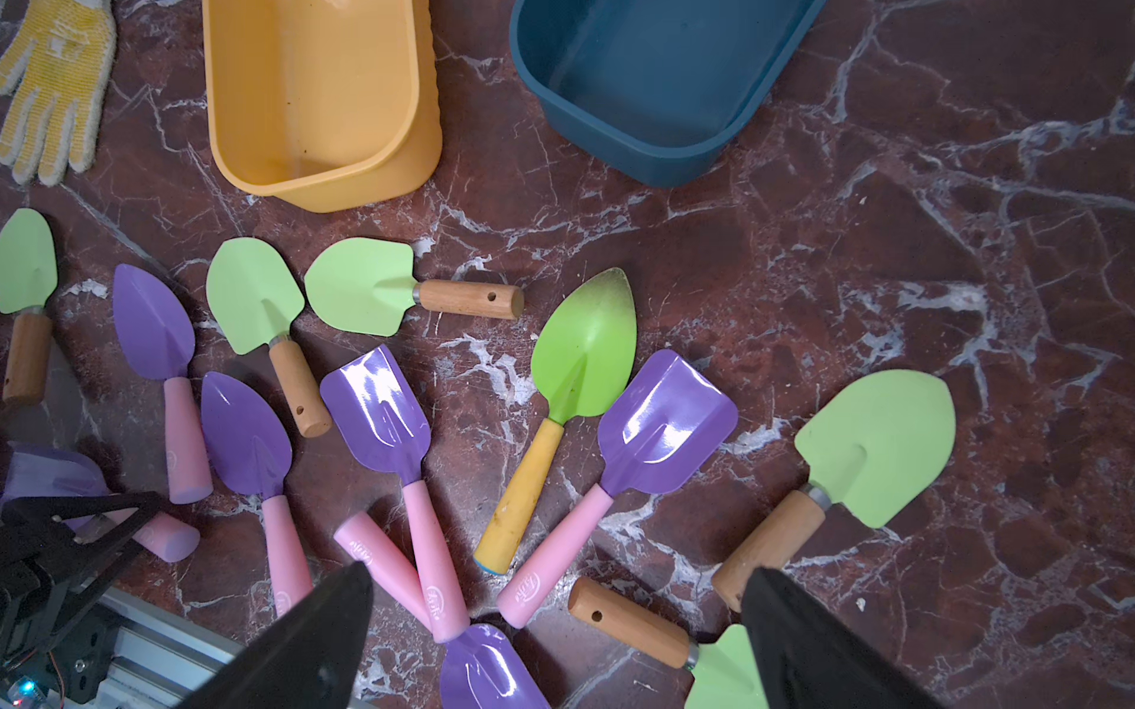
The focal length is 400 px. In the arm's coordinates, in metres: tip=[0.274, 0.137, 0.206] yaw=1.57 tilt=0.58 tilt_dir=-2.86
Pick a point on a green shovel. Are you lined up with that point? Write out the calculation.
Green shovel: at (585, 345)
Going straight down, the gripper lands at: (605, 459)
Gap right in the image ≈ -0.014 m
Gap up in the image ≈ 0.077 m
Image right, in the arm's axes = (cos(yaw), sin(yaw)) = (cos(1.57), sin(1.57)) = (0.001, 1.000)
Image up, in the arm's axes = (-sin(yaw), cos(yaw)) = (-1.000, 0.001)
Move = gap right × image right + gap up × image up = -0.014 × (0.001, 1.000) + 0.077 × (-1.000, 0.001) = (-0.077, -0.014) m
Target = tip + move = (0.274, 0.137) + (-0.077, -0.014) = (0.197, 0.123) m
Distance to move = √((-0.077)² + (-0.014)²) = 0.078 m
Lined up (within 0.02 m)? 0.078 ≥ 0.02, so no
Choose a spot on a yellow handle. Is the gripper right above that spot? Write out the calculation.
Yellow handle: at (498, 545)
Going straight down, the gripper lands at: (605, 459)
Gap right in the image ≈ -0.069 m
Gap up in the image ≈ -0.049 m
Image right, in the arm's axes = (cos(yaw), sin(yaw)) = (cos(1.57), sin(1.57)) = (0.001, 1.000)
Image up, in the arm's axes = (-sin(yaw), cos(yaw)) = (-1.000, 0.001)
Move = gap right × image right + gap up × image up = -0.069 × (0.001, 1.000) + (-0.049) × (-1.000, 0.001) = (0.049, -0.069) m
Target = tip + move = (0.274, 0.137) + (0.049, -0.069) = (0.323, 0.068) m
Distance to move = √(0.049² + (-0.069)²) = 0.085 m
Lined up (within 0.02 m)? 0.085 ≥ 0.02, so no
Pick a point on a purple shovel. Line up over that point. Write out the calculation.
Purple shovel: at (664, 426)
Going straight down, the gripper lands at: (605, 459)
Gap right in the image ≈ 0.041 m
Gap up in the image ≈ 0.023 m
Image right, in the arm's axes = (cos(yaw), sin(yaw)) = (cos(1.57), sin(1.57)) = (0.001, 1.000)
Image up, in the arm's axes = (-sin(yaw), cos(yaw)) = (-1.000, 0.001)
Move = gap right × image right + gap up × image up = 0.041 × (0.001, 1.000) + 0.023 × (-1.000, 0.001) = (-0.023, 0.041) m
Target = tip + move = (0.274, 0.137) + (-0.023, 0.041) = (0.251, 0.178) m
Distance to move = √((-0.023)² + 0.041²) = 0.047 m
Lined up to begin with (within 0.02 m)? 0.047 ≥ 0.02, so no
